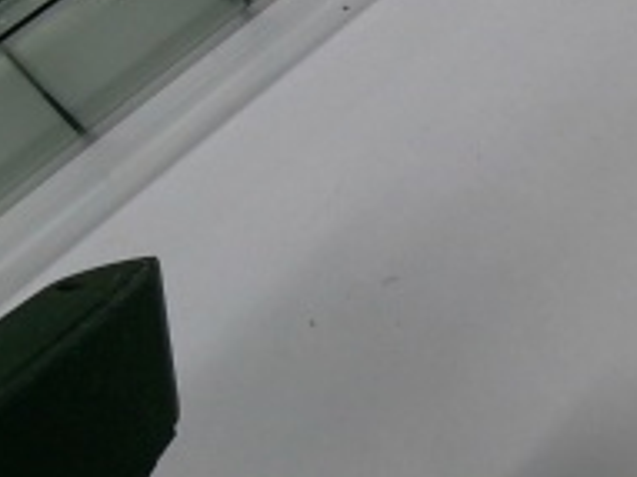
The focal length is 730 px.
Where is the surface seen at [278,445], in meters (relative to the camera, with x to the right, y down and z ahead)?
(-0.009, 0.047, 0.168)

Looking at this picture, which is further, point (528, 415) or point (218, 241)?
point (218, 241)

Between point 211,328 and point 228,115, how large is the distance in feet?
0.207

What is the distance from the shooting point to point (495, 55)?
0.200 m

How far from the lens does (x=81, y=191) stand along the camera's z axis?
0.215 meters

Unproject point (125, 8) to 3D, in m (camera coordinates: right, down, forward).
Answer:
(-0.055, -0.067, 0.232)

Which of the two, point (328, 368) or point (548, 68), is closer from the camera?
point (328, 368)

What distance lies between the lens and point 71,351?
7.8 centimetres

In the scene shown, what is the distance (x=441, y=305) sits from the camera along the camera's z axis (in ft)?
0.565

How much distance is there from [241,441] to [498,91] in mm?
112

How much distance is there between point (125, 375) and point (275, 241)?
0.107 metres

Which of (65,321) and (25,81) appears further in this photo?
(25,81)

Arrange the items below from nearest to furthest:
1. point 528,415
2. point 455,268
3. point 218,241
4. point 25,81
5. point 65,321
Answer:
1. point 65,321
2. point 528,415
3. point 455,268
4. point 218,241
5. point 25,81

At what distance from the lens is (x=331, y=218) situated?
19.1 cm

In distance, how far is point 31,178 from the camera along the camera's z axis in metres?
0.219

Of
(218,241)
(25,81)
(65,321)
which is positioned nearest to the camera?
(65,321)

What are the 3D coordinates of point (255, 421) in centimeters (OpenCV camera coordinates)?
(-1.4, 4.3, 17.2)

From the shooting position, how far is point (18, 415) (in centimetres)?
7.1

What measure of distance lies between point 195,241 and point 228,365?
0.036m

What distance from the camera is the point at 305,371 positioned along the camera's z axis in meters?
0.174

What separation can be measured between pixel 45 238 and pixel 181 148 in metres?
0.043

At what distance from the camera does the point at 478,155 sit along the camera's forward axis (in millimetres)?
188

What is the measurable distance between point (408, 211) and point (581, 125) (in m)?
0.052
